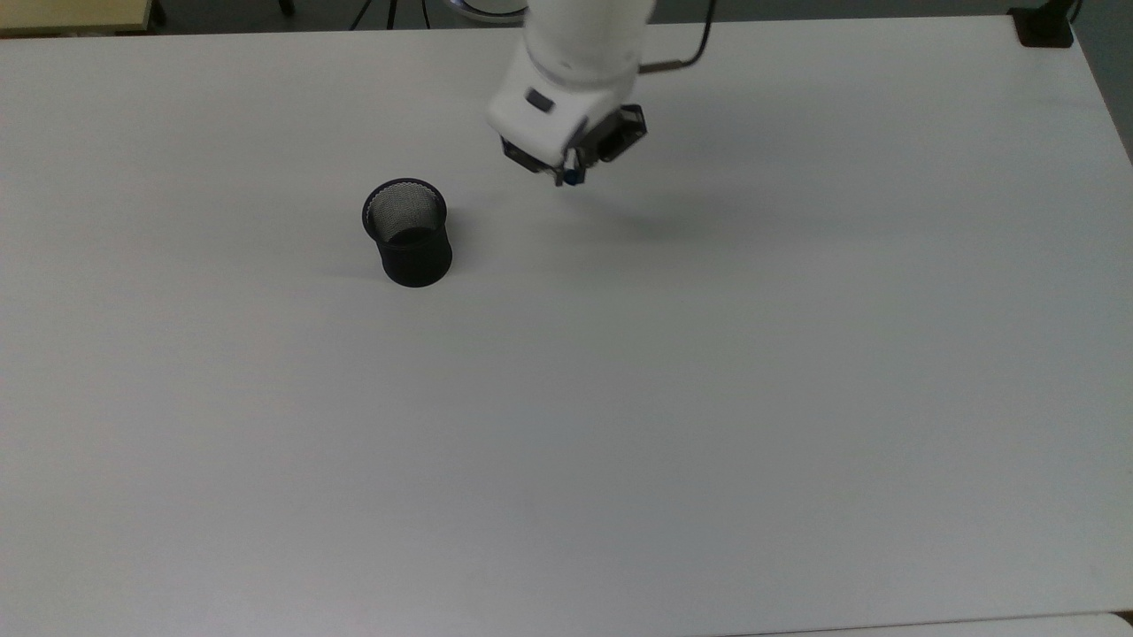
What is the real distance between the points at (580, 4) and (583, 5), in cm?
0.2
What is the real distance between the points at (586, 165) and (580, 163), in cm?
0.8
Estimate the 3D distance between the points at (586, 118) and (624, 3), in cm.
10.7
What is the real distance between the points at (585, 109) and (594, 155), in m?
0.157
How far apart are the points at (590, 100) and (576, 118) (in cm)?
1.6
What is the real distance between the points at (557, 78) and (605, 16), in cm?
7.8
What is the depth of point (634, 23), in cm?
50.2
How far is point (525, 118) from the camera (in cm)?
56.2
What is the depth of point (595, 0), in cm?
47.0
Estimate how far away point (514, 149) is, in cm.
68.8
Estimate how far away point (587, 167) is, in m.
0.758
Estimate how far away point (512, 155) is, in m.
0.696
